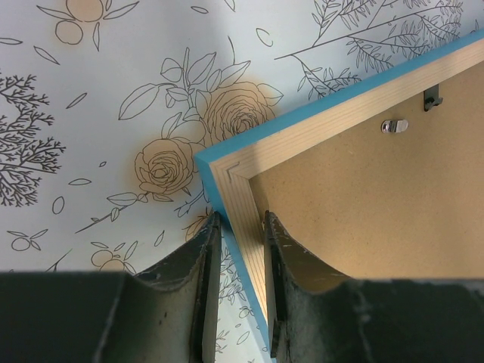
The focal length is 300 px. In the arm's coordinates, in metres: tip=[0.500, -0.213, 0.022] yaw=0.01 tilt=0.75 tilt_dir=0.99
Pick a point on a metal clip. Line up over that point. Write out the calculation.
Metal clip: pixel (390, 126)
Going straight down, the gripper lands at: (242, 221)
Offset right in the picture ≈ 0.099 m
Offset up in the picture ≈ 0.044 m
Picture right, in the arm's axes = (cos(yaw), sin(yaw)) = (cos(0.01), sin(0.01)) = (1.000, 0.010)
Picture up, in the arm's axes = (-sin(yaw), cos(yaw)) = (-0.010, 1.000)
Move = offset right * picture right + offset up * picture up = 0.099 * (1.000, 0.010) + 0.044 * (-0.010, 1.000) = (0.099, 0.045) m
New position = tip + move = (0.500, -0.213) + (0.099, 0.045) = (0.599, -0.168) m
Distance to move = sqrt(0.099^2 + 0.045^2) = 0.109 m
Lined up before the move (within 0.02 m)? 0.109 >= 0.02, so no
